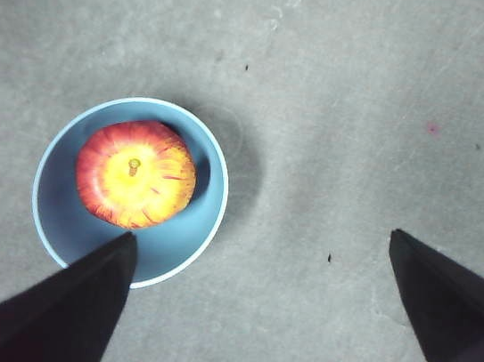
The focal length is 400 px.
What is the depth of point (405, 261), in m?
0.11
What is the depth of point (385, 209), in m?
0.31
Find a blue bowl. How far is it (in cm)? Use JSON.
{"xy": [71, 232], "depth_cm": 26.2}
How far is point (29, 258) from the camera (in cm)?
29.3
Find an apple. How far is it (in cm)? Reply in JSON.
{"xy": [135, 165], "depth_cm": 24.6}
